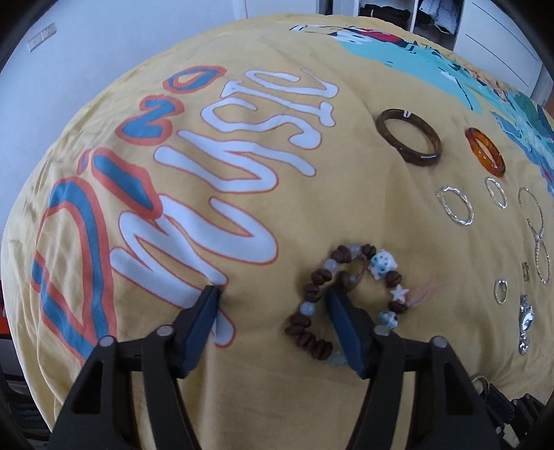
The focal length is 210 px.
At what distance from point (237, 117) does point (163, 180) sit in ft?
0.274

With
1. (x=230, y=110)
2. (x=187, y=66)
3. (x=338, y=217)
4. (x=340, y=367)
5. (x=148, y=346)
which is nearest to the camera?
(x=148, y=346)

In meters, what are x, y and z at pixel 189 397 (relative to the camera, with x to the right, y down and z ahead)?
(-0.043, 0.082, 0.077)

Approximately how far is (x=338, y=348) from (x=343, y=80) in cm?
27.1

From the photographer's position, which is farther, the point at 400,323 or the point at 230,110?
the point at 230,110

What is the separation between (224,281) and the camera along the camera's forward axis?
10.1 cm

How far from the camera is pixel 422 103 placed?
0.184 metres

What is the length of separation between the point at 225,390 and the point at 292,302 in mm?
56

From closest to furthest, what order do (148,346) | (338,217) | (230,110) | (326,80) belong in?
1. (148,346)
2. (338,217)
3. (230,110)
4. (326,80)

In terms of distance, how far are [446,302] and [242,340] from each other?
4.78 inches

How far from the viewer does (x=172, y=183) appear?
0.127 m

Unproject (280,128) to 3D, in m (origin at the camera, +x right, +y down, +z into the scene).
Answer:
(0.005, -0.085, 0.156)

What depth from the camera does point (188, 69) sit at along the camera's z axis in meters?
0.240

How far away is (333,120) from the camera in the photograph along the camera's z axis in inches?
6.49

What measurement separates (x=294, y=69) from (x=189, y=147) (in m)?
0.178

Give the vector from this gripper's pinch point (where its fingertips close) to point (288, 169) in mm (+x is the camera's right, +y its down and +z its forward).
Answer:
(9, -77, 4)

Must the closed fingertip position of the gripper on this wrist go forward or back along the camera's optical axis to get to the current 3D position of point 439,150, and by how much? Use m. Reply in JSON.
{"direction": "forward", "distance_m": 0.020}

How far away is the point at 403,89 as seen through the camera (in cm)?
19.7

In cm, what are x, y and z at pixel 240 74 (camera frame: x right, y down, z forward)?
(-4.1, -19.6, 20.6)

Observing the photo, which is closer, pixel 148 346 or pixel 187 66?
pixel 148 346

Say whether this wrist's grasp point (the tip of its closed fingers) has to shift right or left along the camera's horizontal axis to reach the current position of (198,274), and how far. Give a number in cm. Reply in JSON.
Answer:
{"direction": "left", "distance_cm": 3.9}

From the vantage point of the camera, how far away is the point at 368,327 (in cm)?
7.5

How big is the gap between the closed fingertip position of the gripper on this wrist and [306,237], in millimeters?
41

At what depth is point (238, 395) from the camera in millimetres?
79

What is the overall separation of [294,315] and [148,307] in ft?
0.254

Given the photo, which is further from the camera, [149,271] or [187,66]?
[187,66]

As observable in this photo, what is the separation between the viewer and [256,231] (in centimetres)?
11.3
